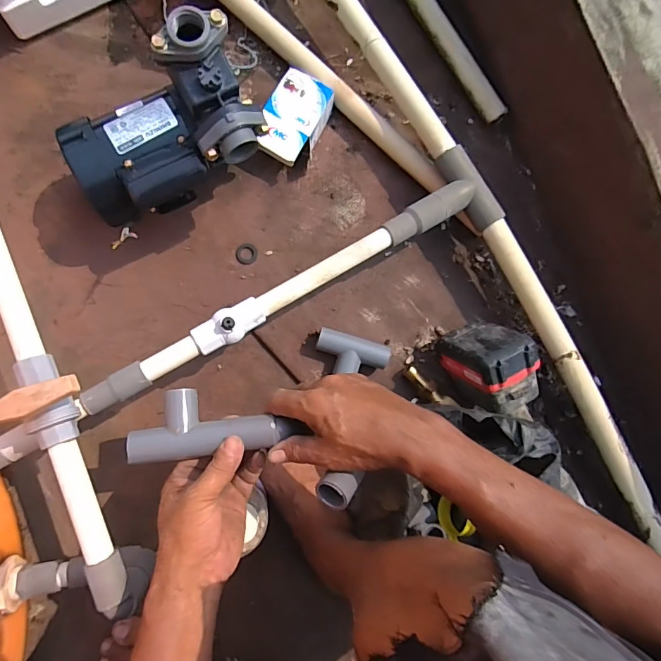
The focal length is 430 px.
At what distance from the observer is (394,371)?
25.44 inches

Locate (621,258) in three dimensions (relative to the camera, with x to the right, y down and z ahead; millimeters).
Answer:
(374, -92, 612)

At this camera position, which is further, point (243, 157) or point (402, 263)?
point (402, 263)

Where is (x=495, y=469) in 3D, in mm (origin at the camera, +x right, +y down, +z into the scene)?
(130, 112, 363)

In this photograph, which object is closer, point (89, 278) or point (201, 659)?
point (201, 659)

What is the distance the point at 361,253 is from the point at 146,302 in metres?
0.31

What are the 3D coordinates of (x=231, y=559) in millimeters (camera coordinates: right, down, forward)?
(-92, 211, 388)

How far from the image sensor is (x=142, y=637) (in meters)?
0.33

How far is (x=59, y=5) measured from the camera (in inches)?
23.34

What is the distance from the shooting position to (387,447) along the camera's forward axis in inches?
14.47

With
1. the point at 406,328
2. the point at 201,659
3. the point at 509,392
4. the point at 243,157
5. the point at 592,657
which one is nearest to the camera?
the point at 592,657

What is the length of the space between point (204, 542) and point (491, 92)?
718mm

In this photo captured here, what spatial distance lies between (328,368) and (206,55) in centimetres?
41.0

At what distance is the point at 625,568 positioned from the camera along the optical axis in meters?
0.32

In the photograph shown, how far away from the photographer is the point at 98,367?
0.59 meters

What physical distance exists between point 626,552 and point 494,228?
1.344 ft

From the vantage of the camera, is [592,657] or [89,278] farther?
[89,278]

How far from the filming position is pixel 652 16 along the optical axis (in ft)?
1.83

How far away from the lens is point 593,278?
2.176 ft

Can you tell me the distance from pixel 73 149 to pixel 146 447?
35.3 cm

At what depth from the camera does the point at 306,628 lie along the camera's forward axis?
23.23 inches

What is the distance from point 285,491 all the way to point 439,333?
0.32m

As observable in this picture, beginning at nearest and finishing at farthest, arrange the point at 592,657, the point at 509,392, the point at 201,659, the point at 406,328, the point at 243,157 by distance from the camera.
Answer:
the point at 592,657 → the point at 201,659 → the point at 243,157 → the point at 509,392 → the point at 406,328
